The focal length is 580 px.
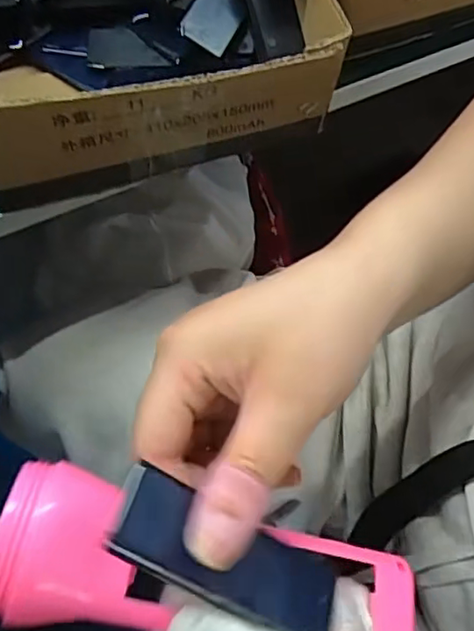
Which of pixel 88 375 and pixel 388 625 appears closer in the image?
pixel 388 625

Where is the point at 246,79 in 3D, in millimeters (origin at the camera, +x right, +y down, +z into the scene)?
(5, -125, 298)

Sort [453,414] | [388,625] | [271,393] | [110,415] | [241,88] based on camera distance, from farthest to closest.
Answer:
[110,415], [453,414], [241,88], [388,625], [271,393]

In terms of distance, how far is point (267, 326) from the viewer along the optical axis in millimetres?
201

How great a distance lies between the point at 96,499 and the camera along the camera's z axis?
21.2cm

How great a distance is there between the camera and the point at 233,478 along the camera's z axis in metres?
0.191

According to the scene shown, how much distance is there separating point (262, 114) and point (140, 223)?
8.50 inches

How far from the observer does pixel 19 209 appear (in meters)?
0.341

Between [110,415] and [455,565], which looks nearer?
[455,565]

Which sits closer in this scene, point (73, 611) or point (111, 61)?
point (73, 611)

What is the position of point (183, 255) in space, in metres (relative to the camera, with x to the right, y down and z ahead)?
(-0.048, -0.056, 0.531)

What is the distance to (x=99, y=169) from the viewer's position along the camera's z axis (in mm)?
330

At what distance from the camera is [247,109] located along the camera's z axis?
0.323 meters

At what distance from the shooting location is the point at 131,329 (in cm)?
43.6

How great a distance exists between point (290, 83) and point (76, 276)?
29.9 centimetres

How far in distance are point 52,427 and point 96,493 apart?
0.235 m

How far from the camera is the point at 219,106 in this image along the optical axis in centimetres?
31.3

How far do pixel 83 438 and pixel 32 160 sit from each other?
20.7cm

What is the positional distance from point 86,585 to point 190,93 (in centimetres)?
22.6

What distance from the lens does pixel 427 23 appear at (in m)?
0.411

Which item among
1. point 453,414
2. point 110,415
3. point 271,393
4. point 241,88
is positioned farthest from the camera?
point 110,415

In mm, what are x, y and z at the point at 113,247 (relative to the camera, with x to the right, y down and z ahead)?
(-111, -63, 528)

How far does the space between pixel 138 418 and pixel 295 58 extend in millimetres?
208
